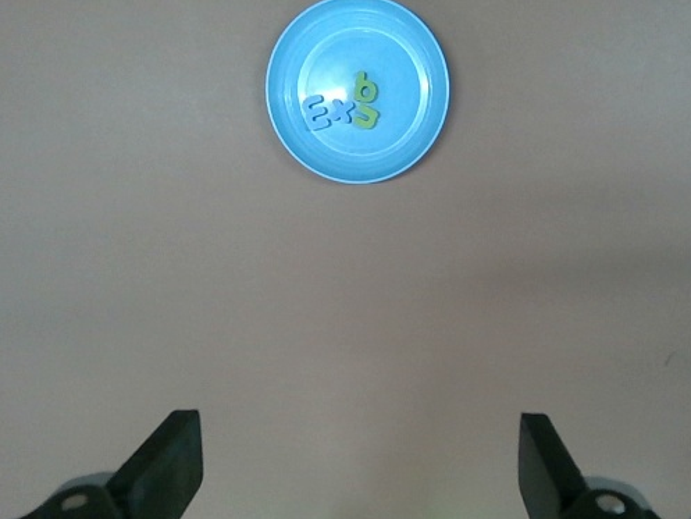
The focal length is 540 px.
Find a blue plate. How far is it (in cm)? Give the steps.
Pixel: (356, 77)
Opposite edges: (266, 89), (448, 89)
Span in pixels = 448 - 266 = 182 px
Physical span ~ 19.9 cm
Depth = focal length * physical span / span in pixels = 540 * 19.9 / 182 = 59.0 cm
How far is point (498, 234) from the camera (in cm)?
63.2
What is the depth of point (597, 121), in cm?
60.5
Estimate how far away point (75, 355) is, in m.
0.677
